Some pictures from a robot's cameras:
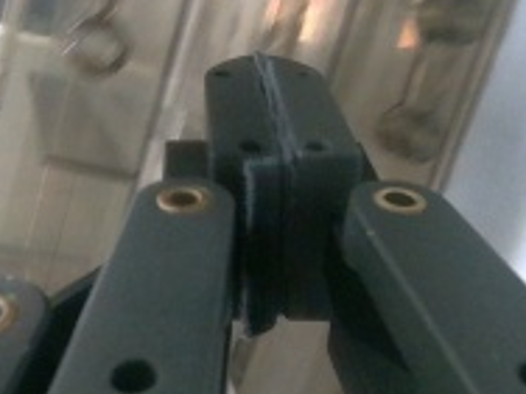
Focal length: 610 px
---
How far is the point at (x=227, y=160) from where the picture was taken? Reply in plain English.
It's about 8.6 cm away.
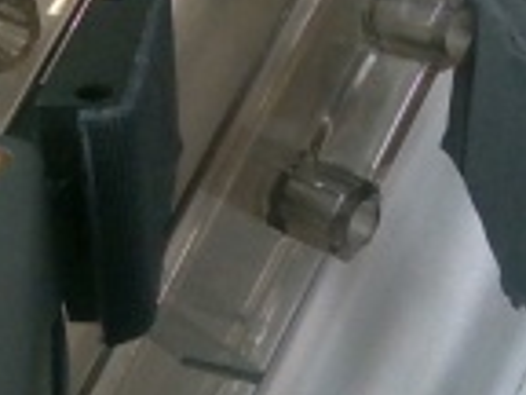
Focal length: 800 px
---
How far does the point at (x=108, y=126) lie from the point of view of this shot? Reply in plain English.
Maybe 7.9 cm.
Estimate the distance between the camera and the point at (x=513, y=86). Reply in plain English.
Estimated at 9.3 cm.
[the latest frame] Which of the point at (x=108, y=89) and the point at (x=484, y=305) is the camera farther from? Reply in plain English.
The point at (x=484, y=305).
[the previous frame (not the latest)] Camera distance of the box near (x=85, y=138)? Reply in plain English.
Maybe 10.9 cm.
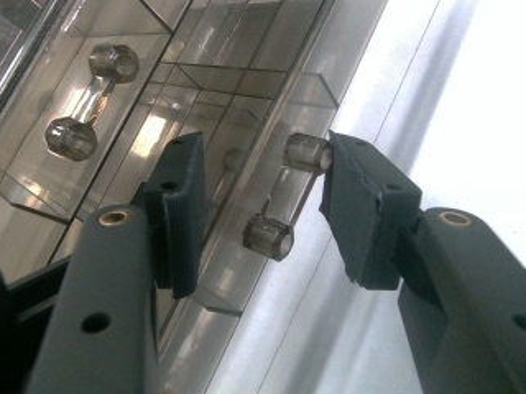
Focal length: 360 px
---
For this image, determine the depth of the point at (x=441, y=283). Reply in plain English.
It's about 6.8 cm away.
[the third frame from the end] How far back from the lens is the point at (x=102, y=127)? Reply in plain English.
It's roughly 10.9 cm from the lens.
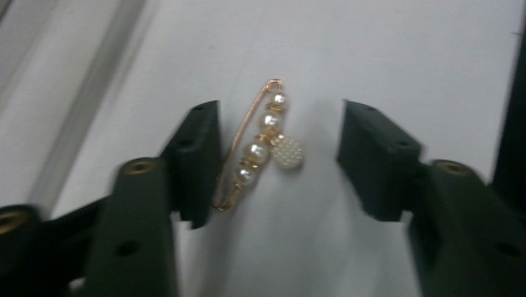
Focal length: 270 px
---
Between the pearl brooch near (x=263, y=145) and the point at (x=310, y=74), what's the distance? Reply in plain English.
Straight line: 3.8 cm.
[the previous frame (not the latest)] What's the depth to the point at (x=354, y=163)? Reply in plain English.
Looks like 9.7 cm.
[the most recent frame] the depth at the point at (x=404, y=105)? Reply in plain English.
Close to 11.2 cm.
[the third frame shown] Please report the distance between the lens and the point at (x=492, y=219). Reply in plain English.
Close to 11.8 cm.
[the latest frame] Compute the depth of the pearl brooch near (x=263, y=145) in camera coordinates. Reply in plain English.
Roughly 10.3 cm.
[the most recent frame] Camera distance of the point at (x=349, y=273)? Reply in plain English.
About 9.8 cm from the camera.
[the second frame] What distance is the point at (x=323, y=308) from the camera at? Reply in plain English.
It's 14.8 cm away.
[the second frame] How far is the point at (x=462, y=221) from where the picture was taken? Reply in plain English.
Estimated at 13.9 cm.
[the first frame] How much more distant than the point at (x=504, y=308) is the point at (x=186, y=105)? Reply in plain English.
It's 4.1 cm farther away.
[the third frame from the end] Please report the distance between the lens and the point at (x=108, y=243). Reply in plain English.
8.5 cm.
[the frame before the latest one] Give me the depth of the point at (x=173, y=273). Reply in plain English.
I'd estimate 8.5 cm.
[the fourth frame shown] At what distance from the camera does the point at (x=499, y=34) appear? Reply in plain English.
11.8 cm.
